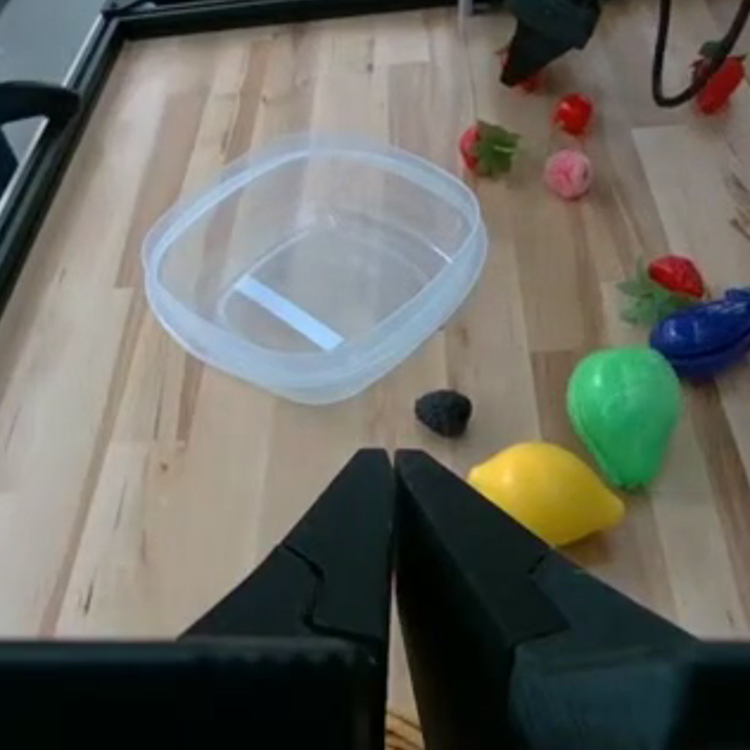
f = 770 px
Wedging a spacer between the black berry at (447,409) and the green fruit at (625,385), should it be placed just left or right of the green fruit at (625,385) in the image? Left.
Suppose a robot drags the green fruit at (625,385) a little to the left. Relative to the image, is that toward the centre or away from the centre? Toward the centre.
